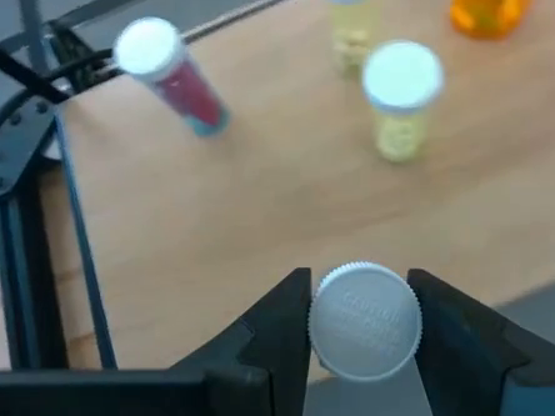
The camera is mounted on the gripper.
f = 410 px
Q1. What is the depth separation between pixel (149, 399) and pixel (450, 244), the farther of the two?
1) 5.9 inches
2) 4.0 inches
A1. 1

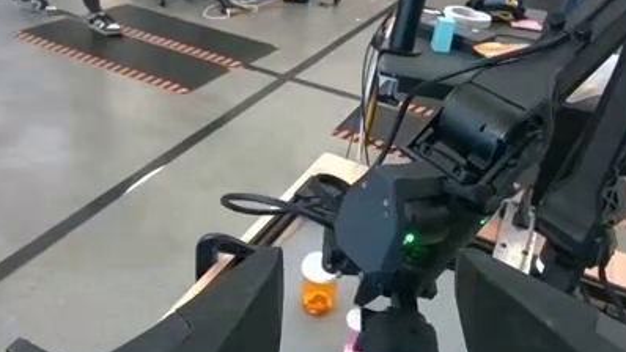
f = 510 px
Q2. What is the depth separation between pixel (441, 319) and pixel (329, 118), the farther of the two?
1) 234.3 inches
2) 83.5 inches
3) 139.9 inches
A2. 2

